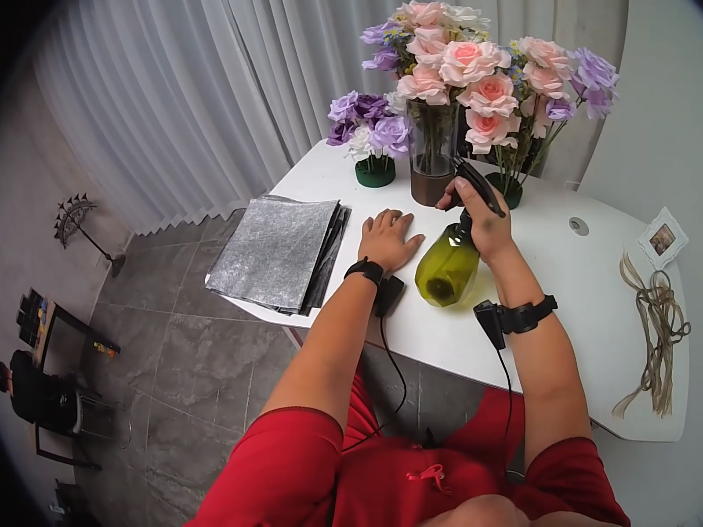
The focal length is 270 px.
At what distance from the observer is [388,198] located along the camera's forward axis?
2.010 feet

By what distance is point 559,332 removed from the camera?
26.3cm

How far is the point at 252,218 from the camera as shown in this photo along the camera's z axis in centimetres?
64.6

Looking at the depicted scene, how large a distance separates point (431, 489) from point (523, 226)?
51.5cm

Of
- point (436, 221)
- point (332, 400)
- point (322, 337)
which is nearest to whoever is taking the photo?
point (332, 400)

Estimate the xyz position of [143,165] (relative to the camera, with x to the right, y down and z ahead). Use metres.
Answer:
(-1.528, -0.714, 1.430)

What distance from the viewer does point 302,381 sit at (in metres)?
0.261

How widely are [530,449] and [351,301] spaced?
32.2 cm

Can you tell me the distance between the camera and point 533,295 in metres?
0.277

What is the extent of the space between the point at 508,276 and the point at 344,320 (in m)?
0.212

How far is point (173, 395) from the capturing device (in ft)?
4.043

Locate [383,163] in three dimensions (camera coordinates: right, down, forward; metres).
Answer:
(0.072, -0.240, 0.614)

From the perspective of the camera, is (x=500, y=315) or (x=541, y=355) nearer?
(x=541, y=355)

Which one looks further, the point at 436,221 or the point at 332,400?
the point at 436,221

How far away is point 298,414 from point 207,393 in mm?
1339

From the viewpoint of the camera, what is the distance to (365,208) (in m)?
0.611

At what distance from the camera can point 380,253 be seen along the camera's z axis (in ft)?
1.561

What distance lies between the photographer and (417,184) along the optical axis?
0.551 meters

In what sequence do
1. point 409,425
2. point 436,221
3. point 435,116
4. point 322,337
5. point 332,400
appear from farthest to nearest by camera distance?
point 409,425 → point 436,221 → point 435,116 → point 322,337 → point 332,400

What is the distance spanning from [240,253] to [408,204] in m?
0.399

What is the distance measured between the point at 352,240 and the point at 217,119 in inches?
48.19

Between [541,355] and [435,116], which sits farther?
[435,116]

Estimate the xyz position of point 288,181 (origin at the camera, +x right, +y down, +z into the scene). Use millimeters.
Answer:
(-185, -239, 748)
